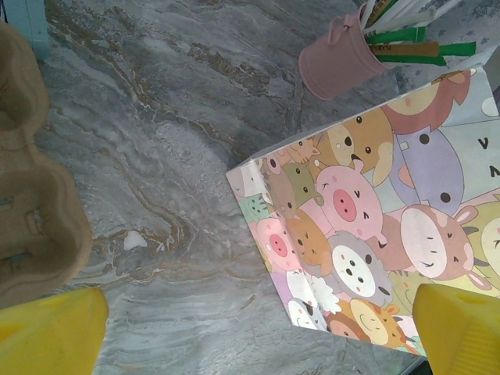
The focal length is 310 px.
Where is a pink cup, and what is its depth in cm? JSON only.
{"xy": [339, 62], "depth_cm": 42.7}
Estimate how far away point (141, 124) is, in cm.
32.1
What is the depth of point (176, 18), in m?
0.368
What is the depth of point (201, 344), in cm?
31.4
